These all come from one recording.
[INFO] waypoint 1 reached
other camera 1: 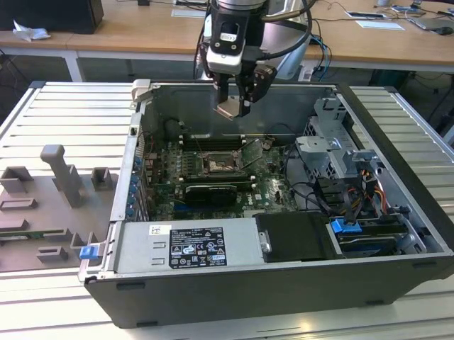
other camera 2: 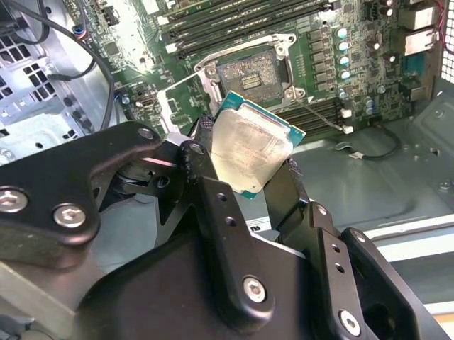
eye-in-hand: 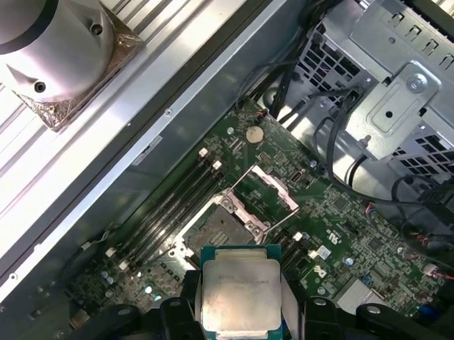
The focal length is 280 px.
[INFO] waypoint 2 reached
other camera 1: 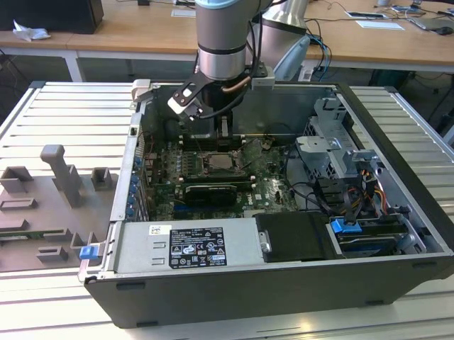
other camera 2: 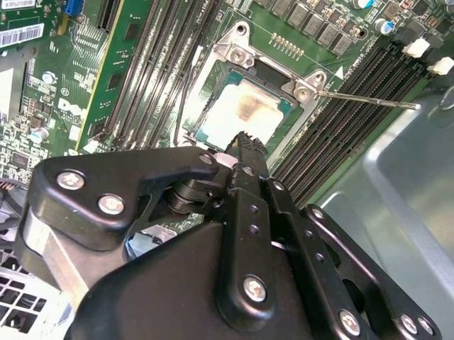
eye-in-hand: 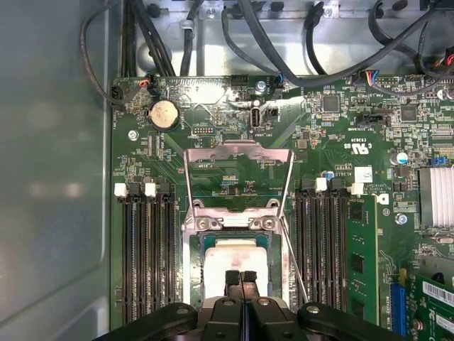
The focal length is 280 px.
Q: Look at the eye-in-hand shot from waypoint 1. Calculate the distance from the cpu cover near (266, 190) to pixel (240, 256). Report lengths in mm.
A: 167 millimetres
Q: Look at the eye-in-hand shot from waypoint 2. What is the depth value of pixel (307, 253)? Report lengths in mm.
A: 200 millimetres
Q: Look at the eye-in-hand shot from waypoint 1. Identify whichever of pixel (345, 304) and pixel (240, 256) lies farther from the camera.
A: Pixel (345, 304)
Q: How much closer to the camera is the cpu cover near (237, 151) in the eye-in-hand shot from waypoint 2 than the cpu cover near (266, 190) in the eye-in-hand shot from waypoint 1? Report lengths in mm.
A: 114 millimetres
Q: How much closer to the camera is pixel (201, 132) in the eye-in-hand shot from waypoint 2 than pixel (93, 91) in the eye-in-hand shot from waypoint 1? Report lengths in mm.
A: 142 millimetres
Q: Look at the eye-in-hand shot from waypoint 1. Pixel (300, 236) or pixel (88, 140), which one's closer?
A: Pixel (300, 236)
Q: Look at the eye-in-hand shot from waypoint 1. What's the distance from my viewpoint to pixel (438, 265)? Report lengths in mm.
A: 308 millimetres
